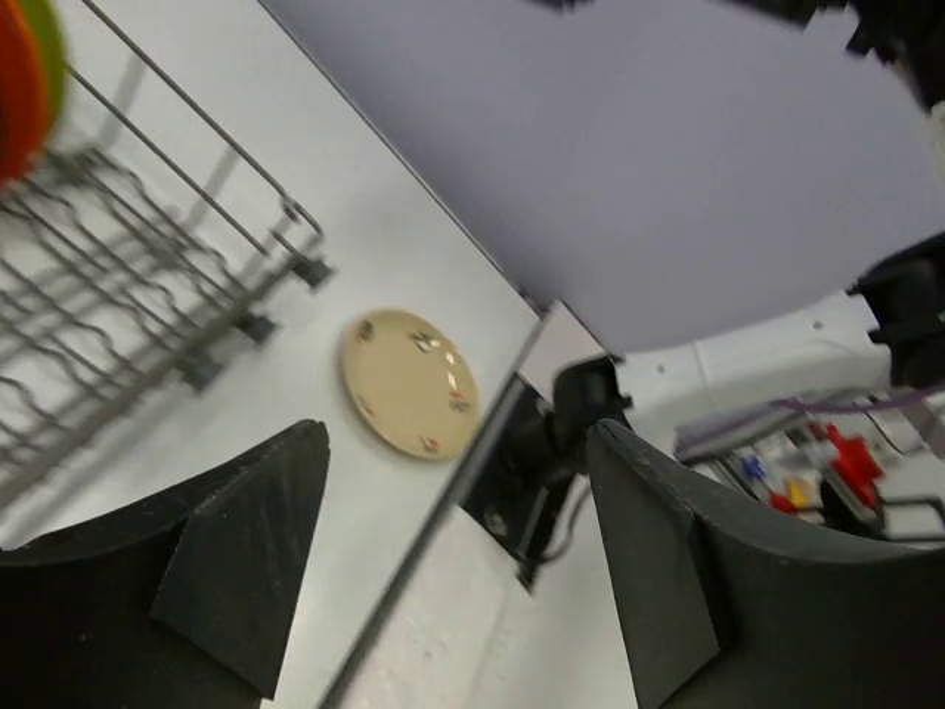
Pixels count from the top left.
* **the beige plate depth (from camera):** 539 millimetres
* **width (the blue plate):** Not in view
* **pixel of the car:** Can't see any car
